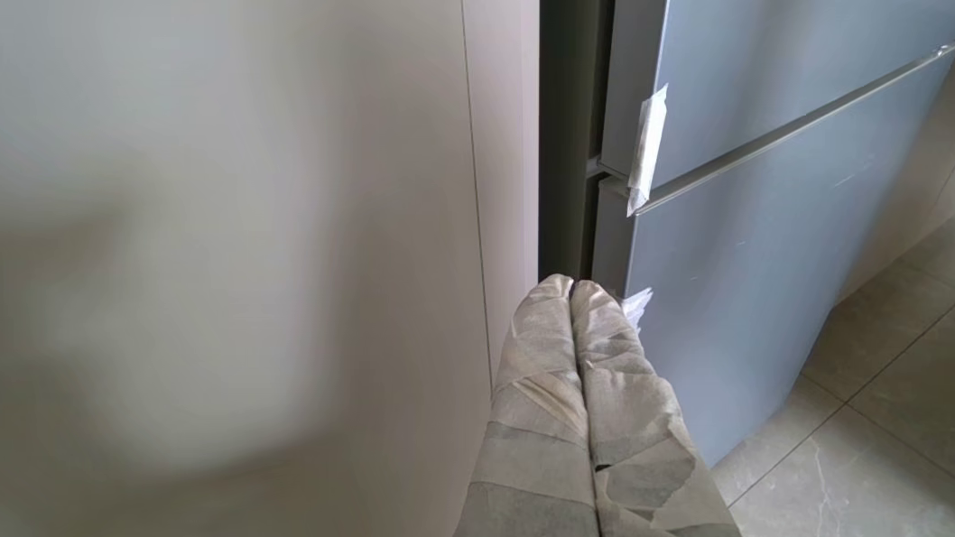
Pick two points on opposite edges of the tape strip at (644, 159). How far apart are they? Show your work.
Physical size ≈ 10.3 cm
Edges: (635, 213), (657, 90)
Size in the image = √((657 − 635)² + (213 − 90)²) = 125 px
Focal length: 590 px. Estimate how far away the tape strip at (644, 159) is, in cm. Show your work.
Depth = focal length × physical size ÷ size in the image = 590 × 10.3 ÷ 125 = 48.6 cm
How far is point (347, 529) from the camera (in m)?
0.64
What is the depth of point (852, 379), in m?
1.38
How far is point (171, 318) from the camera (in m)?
0.38
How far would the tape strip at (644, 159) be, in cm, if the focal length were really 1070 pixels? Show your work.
Depth = focal length × physical size ÷ size in the image = 1070 × 10.3 ÷ 125 = 88.2 cm
